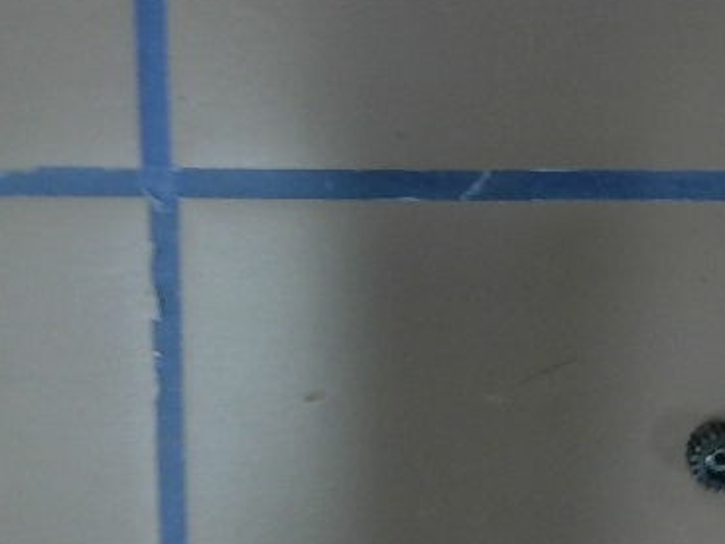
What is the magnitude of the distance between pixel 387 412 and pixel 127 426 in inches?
3.19

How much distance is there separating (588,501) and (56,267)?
177 millimetres

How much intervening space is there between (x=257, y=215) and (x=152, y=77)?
0.159 feet

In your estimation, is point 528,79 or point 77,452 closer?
point 528,79

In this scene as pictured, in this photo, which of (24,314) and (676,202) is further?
(24,314)

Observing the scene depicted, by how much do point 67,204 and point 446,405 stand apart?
5.01 inches

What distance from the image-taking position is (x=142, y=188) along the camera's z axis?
27.6cm

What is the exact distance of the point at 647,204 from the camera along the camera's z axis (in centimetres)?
25.8

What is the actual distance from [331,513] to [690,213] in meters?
0.14

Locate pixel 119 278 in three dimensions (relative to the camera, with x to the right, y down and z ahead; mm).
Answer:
(-72, 2, 282)

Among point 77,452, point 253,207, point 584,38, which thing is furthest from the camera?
point 77,452

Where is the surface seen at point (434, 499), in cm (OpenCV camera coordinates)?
(2.3, 7.1, 28.4)

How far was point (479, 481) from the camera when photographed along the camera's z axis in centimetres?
28.1

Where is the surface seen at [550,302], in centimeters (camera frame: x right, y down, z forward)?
(5.6, 0.9, 26.7)

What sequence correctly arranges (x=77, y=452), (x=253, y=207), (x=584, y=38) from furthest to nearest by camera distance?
(x=77, y=452), (x=253, y=207), (x=584, y=38)

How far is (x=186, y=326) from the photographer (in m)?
0.28

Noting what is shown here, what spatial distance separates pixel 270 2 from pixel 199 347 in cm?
10.4

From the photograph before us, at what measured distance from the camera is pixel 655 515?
277 mm

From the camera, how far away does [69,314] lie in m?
0.29

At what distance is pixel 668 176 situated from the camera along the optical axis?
0.26 m

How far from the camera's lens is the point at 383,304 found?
10.77 inches

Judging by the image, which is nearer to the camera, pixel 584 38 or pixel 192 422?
pixel 584 38

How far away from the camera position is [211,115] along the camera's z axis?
0.882ft
